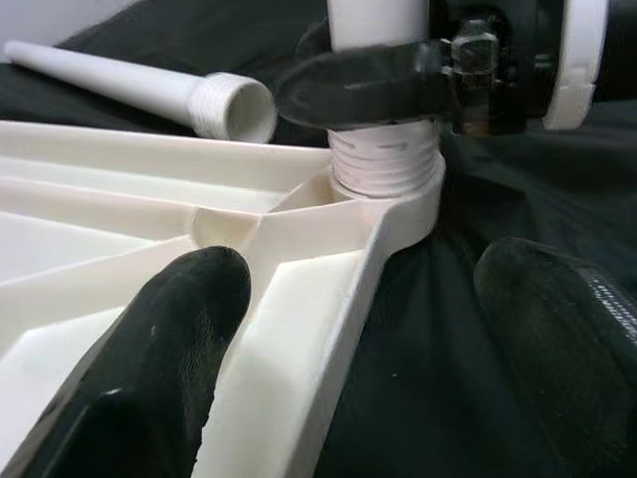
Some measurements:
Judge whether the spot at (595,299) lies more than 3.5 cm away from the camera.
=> yep
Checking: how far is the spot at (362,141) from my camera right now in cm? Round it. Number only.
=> 16
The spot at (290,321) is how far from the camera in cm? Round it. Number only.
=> 17
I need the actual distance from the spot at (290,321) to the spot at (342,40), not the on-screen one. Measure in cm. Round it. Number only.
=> 10
